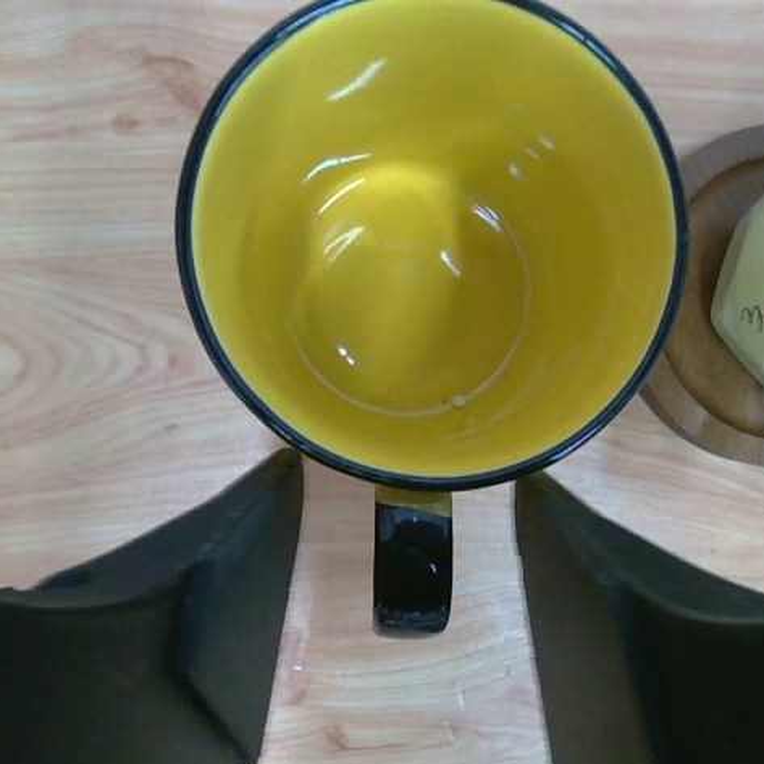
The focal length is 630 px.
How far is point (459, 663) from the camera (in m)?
0.202
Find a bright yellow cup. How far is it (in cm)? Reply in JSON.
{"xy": [435, 222], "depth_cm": 17.0}
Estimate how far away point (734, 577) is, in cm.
21.0
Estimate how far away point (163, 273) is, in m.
0.193
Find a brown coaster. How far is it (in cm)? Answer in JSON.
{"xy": [700, 388], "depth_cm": 19.8}
